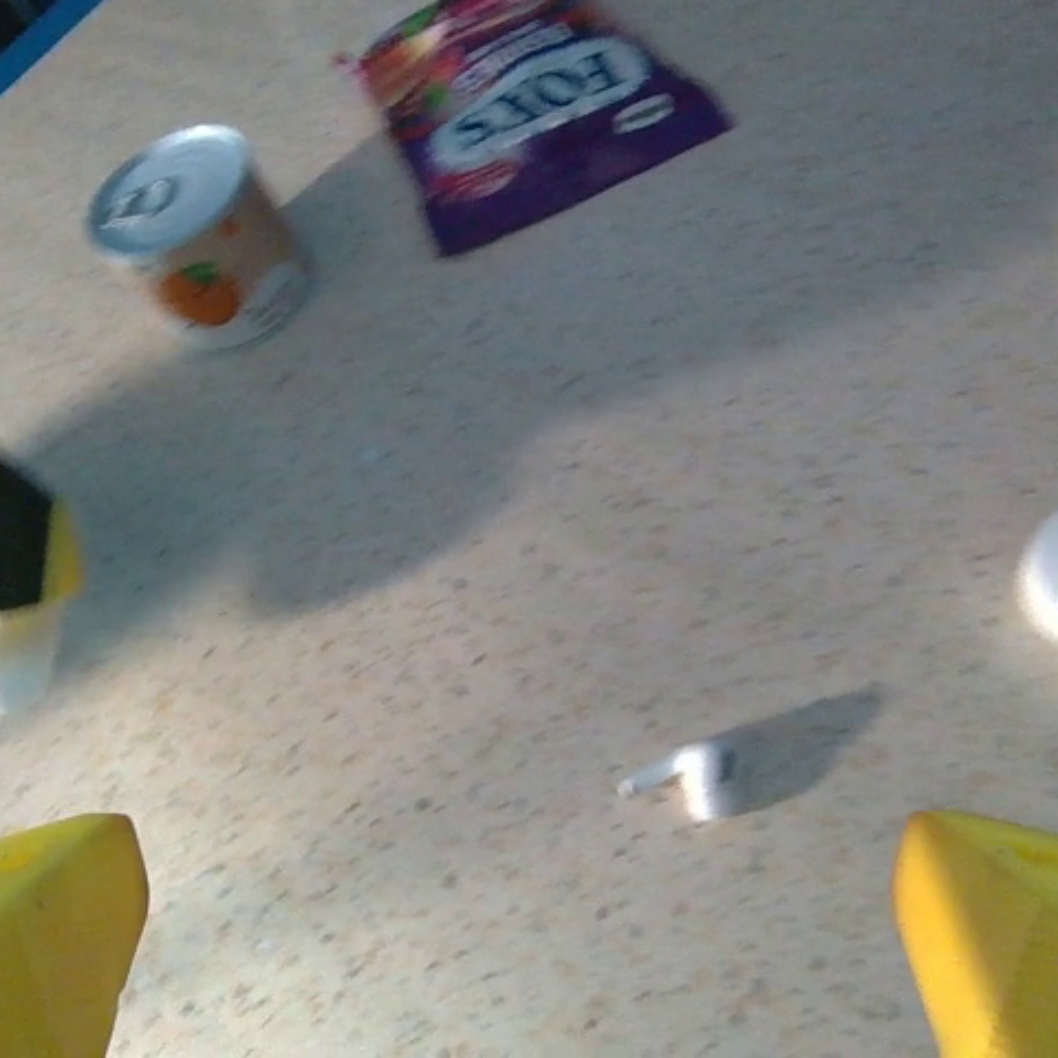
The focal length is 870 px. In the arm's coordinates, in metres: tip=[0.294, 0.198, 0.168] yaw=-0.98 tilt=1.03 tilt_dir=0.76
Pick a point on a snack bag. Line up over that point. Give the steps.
Snack bag: pixel (523, 109)
Where the gripper would land: (673, 975)
Gap right in the image ≈ -0.025 m
Gap up in the image ≈ 0.325 m
Image right, in the arm's axes = (cos(yaw), sin(yaw)) = (cos(-0.98), sin(-0.98)) = (0.557, -0.830)
Image up, in the arm's axes = (-sin(yaw), cos(yaw)) = (0.830, 0.557)
Move = gap right × image right + gap up × image up = -0.025 × (0.557, -0.830) + 0.325 × (0.830, 0.557) = (0.256, 0.202) m
Goal = tip + move = (0.294, 0.198) + (0.256, 0.202) = (0.550, 0.400) m
Distance to move = √(0.256² + 0.202²) = 0.326 m
Already lined up (within 0.02 m)? 0.326 ≥ 0.02, so no
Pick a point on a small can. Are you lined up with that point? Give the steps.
Small can: pixel (184, 214)
Where the gripper would land: (673, 975)
Gap right in the image ≈ -0.160 m
Gap up in the image ≈ 0.273 m
Image right, in the arm's axes = (cos(yaw), sin(yaw)) = (cos(-0.98), sin(-0.98)) = (0.557, -0.830)
Image up, in the arm's axes = (-sin(yaw), cos(yaw)) = (0.830, 0.557)
Move = gap right × image right + gap up × image up = -0.160 × (0.557, -0.830) + 0.273 × (0.830, 0.557) = (0.137, 0.285) m
Goal = tip + move = (0.294, 0.198) + (0.137, 0.285) = (0.431, 0.483) m
Distance to move = √(0.137² + 0.285²) = 0.316 m
Lined up (within 0.02 m)? 0.316 ≥ 0.02, so no
